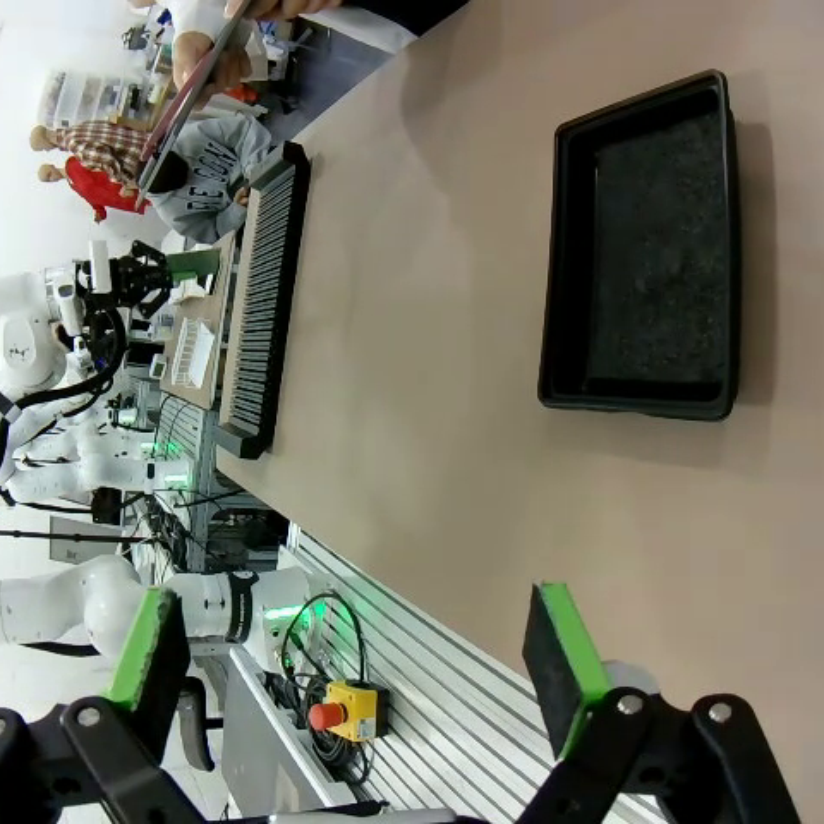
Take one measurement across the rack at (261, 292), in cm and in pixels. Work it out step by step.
Physical size: about 47.9 cm
Edges: (238, 458), (282, 145)
Apparent size = sqrt((282 - 238)^2 + (458 - 145)^2) = 316 px
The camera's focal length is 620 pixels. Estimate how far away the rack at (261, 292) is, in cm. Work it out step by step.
Depth = focal length * physical size / apparent size = 620 * 47.9 / 316 = 94.0 cm
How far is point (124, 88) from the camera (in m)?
4.592
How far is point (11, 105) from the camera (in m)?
4.276
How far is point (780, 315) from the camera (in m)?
0.251
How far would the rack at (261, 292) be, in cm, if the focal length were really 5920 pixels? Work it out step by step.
Depth = focal length * physical size / apparent size = 5920 * 47.9 / 316 = 897.4 cm
